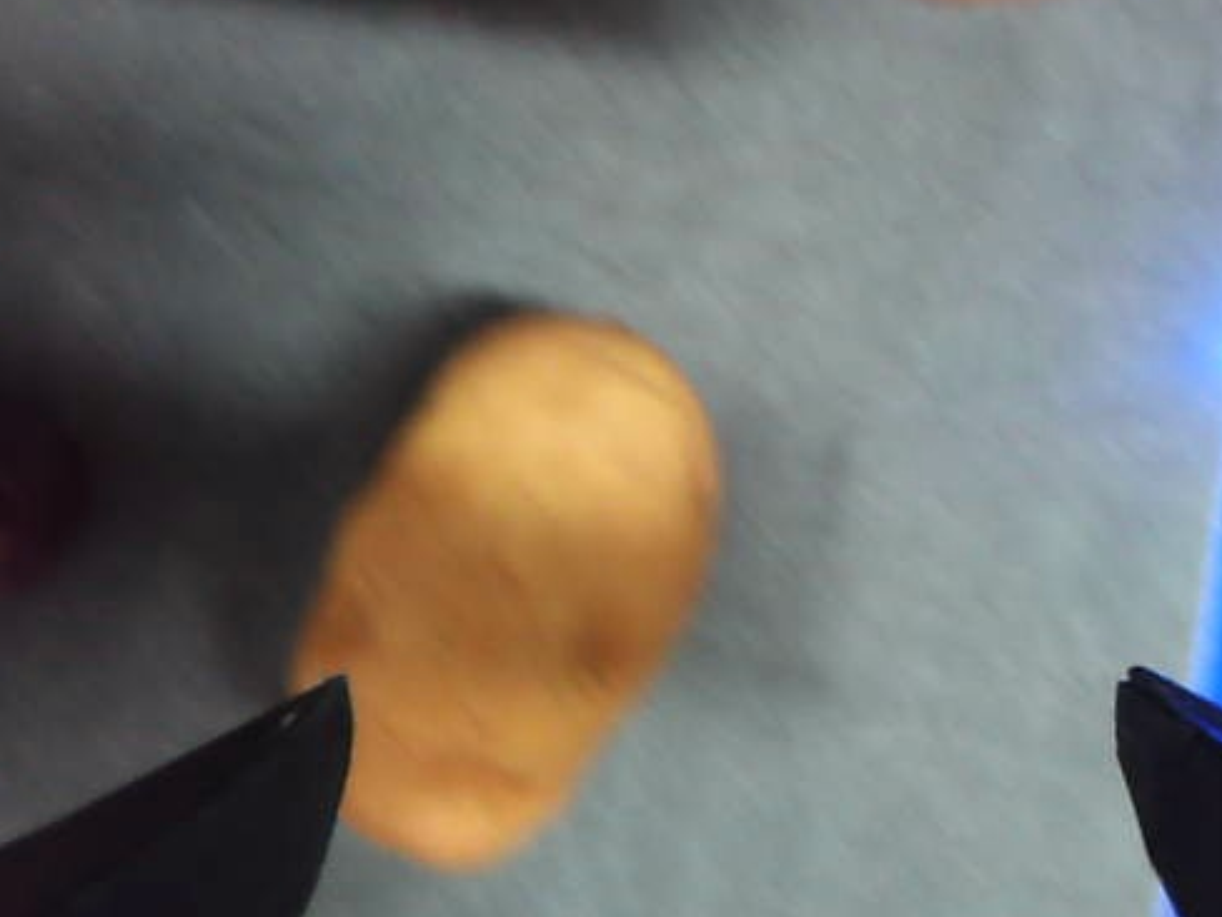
i need the depth for the tan oval potato
Tell me briefly. Answer: 178 mm from the camera.
Not the length, the width: how wide is the tan oval potato? Tell me briefly. Answer: Probably around 57 mm.
The tan oval potato — real length? Tell me briefly. Answer: Probably 92 mm.
